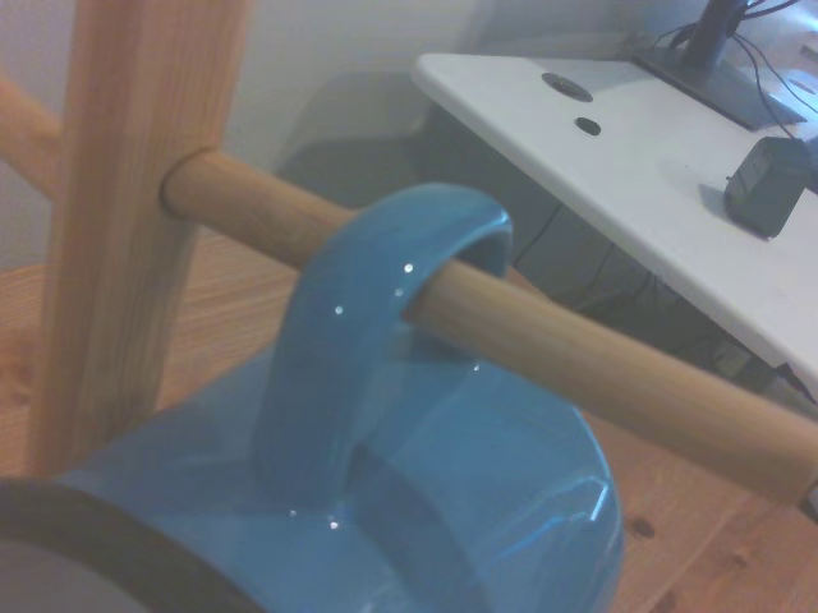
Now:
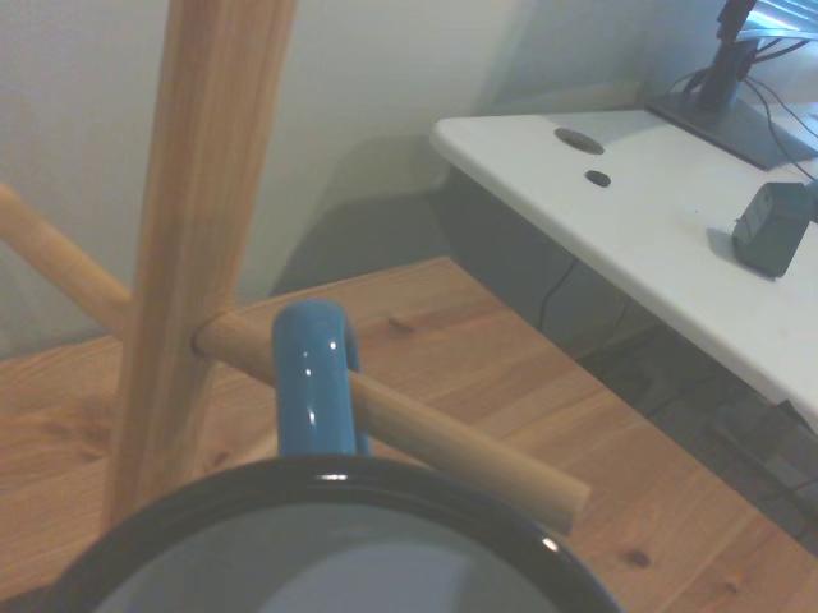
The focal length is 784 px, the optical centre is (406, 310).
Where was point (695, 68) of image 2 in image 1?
[682, 23]
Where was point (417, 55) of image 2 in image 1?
out of view
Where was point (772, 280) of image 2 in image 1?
[765, 240]
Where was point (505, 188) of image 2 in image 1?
[492, 129]
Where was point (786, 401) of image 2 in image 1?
[785, 365]
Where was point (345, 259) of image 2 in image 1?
hidden
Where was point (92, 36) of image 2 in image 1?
out of view
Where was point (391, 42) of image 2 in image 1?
out of view
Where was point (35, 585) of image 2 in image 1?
out of view
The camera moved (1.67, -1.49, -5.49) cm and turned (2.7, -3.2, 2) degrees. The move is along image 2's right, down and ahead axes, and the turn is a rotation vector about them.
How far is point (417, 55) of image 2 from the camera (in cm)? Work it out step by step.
Same point in image 1: out of view, so can't triangulate
Depth by eye ~ 93.1 cm
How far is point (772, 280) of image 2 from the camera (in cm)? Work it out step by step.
Same point in image 1: (765, 240)
Lens distortion: small
Corrected for the turn = (765, 240) rotated by (-2.7, 3.2, -2) degrees = (816, 262)
Shift in x = 816 - 772 = 44 px
Pixels from centre = 816 - 406 = 410 px
Depth = (focal length * move right - pixels from centre * move ahead) / shift = (784 * 1.67 - 410 * (-5.49)) / 44 = (1309.28 - (-2250.9)) / 44 = 3560.18 / 44 = 80.9 cm
